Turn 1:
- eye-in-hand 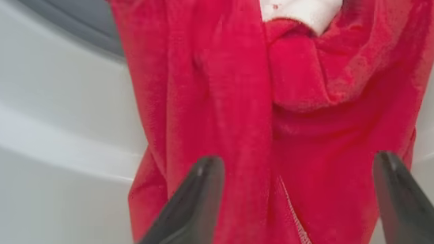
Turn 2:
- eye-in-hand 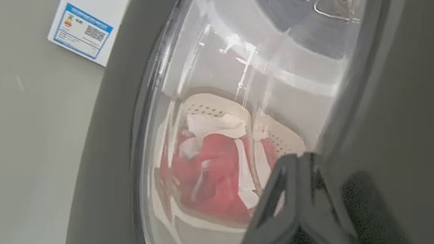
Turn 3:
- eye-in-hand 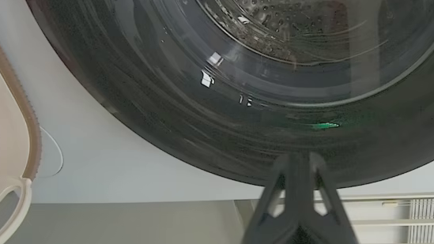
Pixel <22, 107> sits fifty centimetres from the camera.
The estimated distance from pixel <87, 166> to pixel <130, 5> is twenty-five centimetres.
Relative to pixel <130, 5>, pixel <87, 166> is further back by seventeen centimetres.
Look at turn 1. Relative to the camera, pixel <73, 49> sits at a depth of twenty-four centimetres.
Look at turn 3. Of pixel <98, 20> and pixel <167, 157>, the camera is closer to pixel <98, 20>.
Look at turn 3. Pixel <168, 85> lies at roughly forty-two centimetres from the camera.
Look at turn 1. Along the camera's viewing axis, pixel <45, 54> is twenty-four centimetres out.
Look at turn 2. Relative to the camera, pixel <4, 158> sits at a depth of sixty-nine centimetres.
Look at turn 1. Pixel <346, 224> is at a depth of twenty-five centimetres.
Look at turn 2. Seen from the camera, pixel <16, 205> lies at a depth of sixty-six centimetres.
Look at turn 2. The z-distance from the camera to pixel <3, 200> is sixty-six centimetres.
